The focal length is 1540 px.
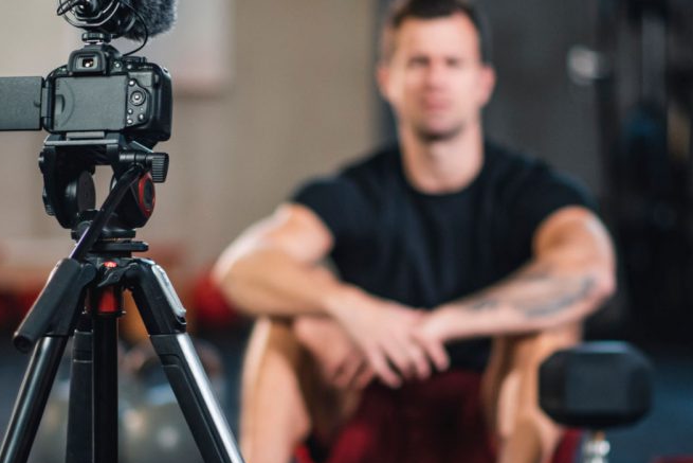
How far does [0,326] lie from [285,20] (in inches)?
76.3

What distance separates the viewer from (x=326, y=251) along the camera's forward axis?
273 centimetres

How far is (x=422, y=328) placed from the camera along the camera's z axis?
248 cm

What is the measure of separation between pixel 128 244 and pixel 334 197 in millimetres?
1214

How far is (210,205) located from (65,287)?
5.85 meters

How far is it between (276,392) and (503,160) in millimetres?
609

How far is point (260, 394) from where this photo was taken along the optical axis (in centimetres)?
258

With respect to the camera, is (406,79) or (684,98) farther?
(684,98)

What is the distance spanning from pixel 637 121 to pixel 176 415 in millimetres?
3490

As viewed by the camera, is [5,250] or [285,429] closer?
[285,429]

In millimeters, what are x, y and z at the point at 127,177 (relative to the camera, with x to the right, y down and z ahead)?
(-211, -52, 1483)

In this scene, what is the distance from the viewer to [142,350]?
3.56 m

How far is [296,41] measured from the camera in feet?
23.8

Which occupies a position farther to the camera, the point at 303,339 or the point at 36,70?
the point at 36,70

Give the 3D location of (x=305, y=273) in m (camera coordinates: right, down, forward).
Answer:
(-0.07, 0.07, 2.59)

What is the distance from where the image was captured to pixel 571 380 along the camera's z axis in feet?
7.70

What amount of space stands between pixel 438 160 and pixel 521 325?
0.37 m

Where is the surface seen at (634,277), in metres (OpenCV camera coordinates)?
(1.23, 0.20, 6.62)

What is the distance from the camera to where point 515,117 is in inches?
288

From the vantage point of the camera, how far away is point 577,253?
261 centimetres

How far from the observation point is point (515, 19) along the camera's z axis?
7.26 m
